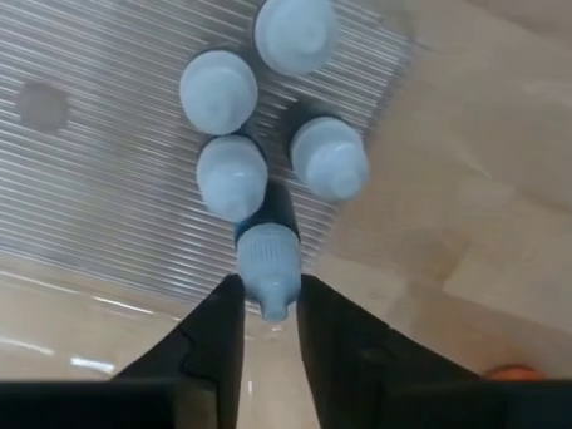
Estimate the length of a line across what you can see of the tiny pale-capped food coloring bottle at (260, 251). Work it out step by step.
Actual span: about 1.6 cm
Endpoints: (236, 253), (299, 250)
Apparent span = sqrt((299 - 236)^2 + (253 - 250)^2) = 63 px
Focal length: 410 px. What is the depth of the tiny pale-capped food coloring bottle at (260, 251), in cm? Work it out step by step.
Distance = focal length * actual span / apparent span = 410 * 1.6 / 63 = 10.4 cm
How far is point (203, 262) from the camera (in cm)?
15.3
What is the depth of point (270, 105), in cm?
12.4
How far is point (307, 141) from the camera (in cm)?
10.6
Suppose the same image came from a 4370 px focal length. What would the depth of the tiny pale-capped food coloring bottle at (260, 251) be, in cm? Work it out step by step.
Distance = focal length * actual span / apparent span = 4370 * 1.6 / 63 = 111.0 cm
